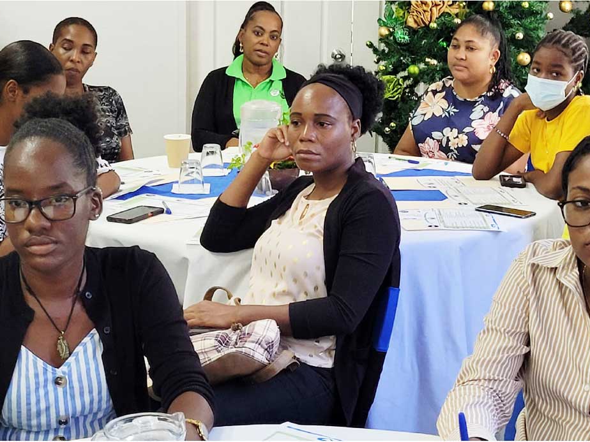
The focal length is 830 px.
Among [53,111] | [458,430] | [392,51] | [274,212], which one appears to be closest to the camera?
[458,430]

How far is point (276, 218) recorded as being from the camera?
7.86 feet

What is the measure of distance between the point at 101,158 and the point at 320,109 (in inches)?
73.9

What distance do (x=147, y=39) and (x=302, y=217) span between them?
3.70 m

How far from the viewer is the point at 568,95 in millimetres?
3250

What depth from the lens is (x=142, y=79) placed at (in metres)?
5.66

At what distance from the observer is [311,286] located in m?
2.20

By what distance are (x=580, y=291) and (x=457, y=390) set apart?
0.98 ft

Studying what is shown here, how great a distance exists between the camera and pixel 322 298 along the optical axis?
6.92 feet

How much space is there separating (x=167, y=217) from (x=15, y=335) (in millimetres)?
1329

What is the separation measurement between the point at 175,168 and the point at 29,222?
2.20m

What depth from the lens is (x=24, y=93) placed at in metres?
2.53

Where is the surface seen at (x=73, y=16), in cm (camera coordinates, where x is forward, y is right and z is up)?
(528, -141, 130)

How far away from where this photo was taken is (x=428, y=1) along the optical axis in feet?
17.0

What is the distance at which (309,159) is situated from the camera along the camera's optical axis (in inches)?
89.6

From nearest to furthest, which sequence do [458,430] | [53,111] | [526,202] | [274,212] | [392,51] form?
[458,430] → [53,111] → [274,212] → [526,202] → [392,51]

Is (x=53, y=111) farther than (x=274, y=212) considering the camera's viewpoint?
No

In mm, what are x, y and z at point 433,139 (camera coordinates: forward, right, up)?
(4244, 717, 418)

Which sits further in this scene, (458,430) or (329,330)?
(329,330)

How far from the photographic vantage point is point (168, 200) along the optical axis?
3.06 metres

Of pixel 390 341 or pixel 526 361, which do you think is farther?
pixel 390 341

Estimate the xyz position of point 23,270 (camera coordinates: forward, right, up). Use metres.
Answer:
(1.57, -0.51, -0.09)

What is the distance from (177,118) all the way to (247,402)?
4144 mm
